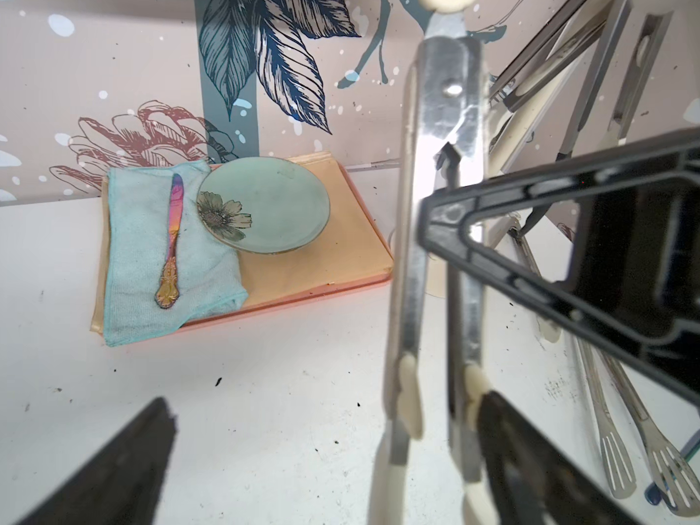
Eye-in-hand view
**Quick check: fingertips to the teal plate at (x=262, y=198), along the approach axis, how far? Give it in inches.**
16.6 in.

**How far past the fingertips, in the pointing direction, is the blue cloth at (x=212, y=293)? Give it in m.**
0.236 m.

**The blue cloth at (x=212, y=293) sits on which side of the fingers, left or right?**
Left.

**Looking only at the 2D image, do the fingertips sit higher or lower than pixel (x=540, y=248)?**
Lower.

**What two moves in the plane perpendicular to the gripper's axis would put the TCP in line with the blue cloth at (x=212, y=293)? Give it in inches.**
Left by 4.8 in, then down by 5.8 in.

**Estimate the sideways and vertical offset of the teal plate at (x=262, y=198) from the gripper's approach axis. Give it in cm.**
Left by 9.2 cm, then down by 11.8 cm.

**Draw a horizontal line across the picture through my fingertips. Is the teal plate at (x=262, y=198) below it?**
No.

